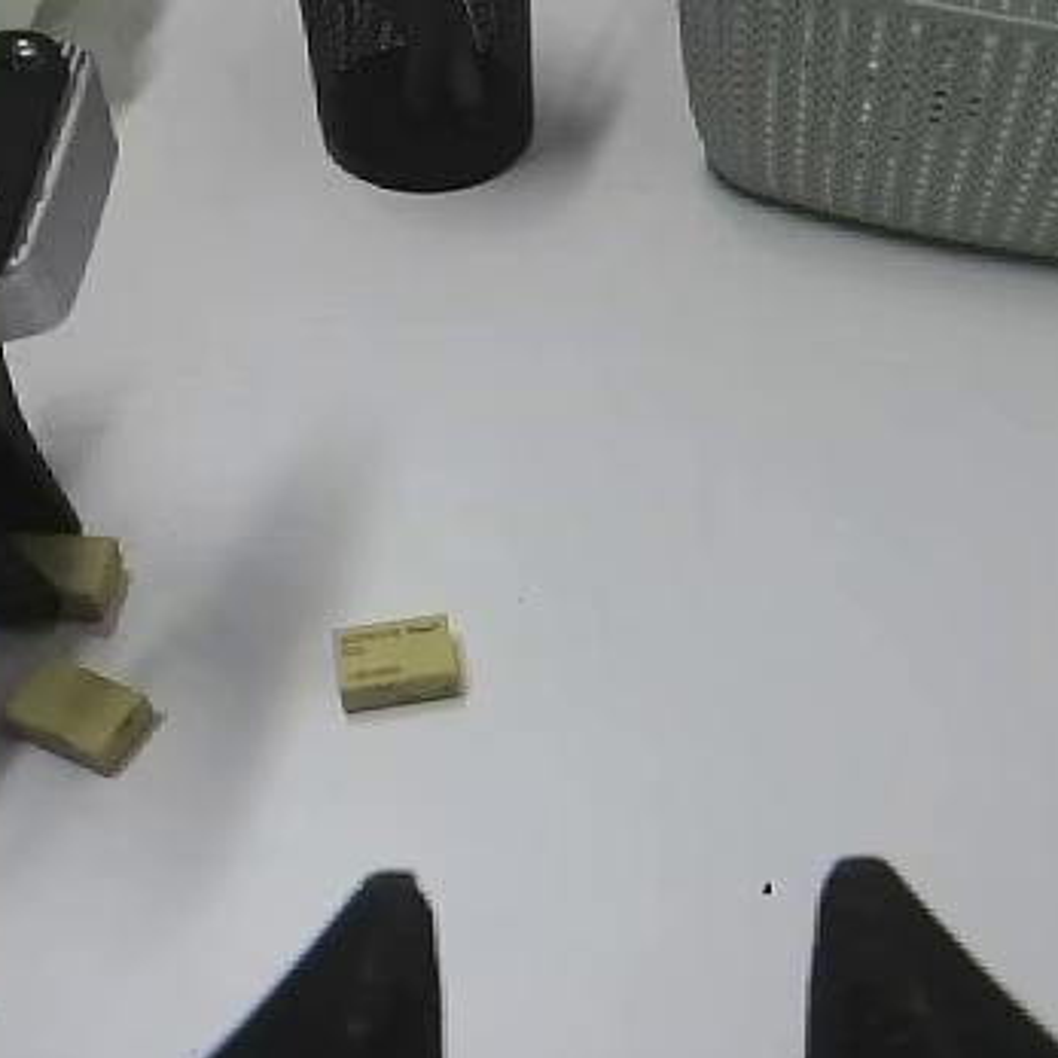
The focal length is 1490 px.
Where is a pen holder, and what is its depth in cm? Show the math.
Pixel: (419, 77)
Endpoints: (318, 96), (532, 96)
Size in the image = 532 - 318 = 214 px
True size ≈ 7.1 cm
Distance = focal length · true size / size in the image = 1490 · 7.1 / 214 = 49.4 cm
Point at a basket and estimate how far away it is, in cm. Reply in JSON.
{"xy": [1056, 129], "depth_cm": 45.7}
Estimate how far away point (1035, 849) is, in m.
0.38
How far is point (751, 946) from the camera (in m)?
0.36
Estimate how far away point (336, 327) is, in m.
0.47
